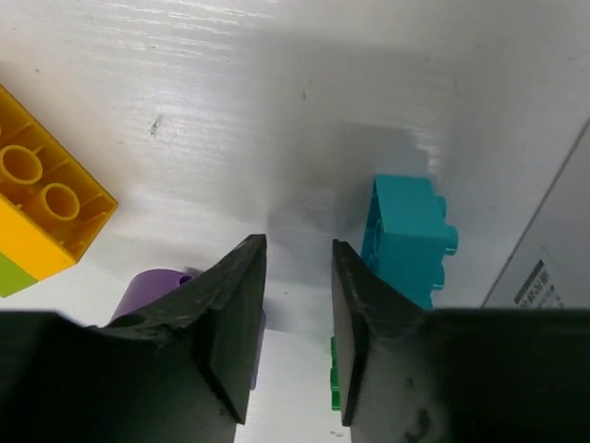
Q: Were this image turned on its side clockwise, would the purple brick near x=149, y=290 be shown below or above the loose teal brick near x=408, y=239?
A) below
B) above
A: B) above
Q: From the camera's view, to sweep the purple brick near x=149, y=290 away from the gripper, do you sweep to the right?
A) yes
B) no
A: B) no
